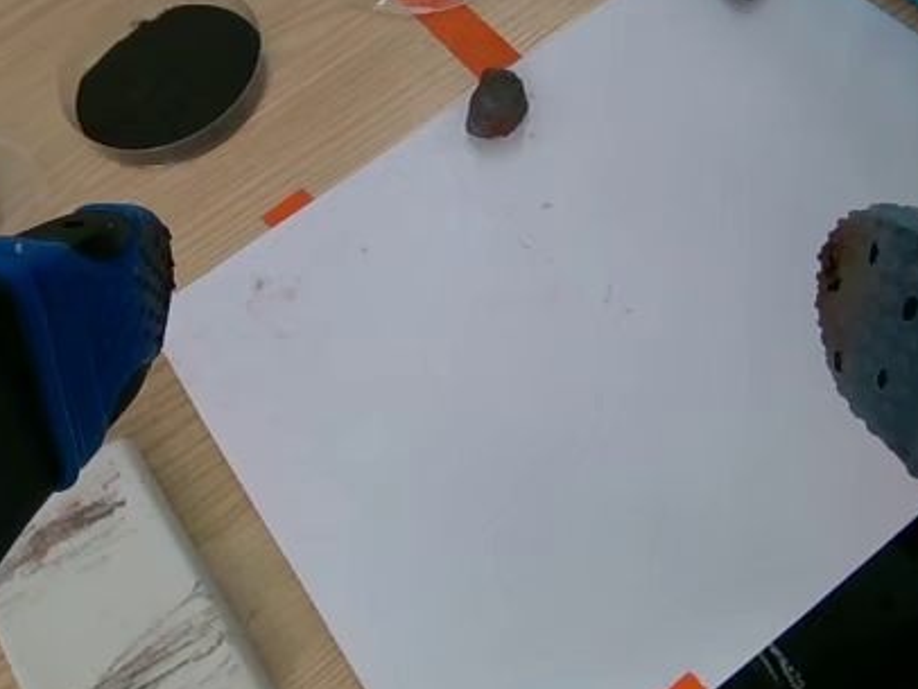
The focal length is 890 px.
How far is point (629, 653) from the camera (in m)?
0.251
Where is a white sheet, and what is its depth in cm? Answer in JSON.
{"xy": [591, 346], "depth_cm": 29.6}
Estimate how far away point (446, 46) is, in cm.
36.7
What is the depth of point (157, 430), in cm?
30.5
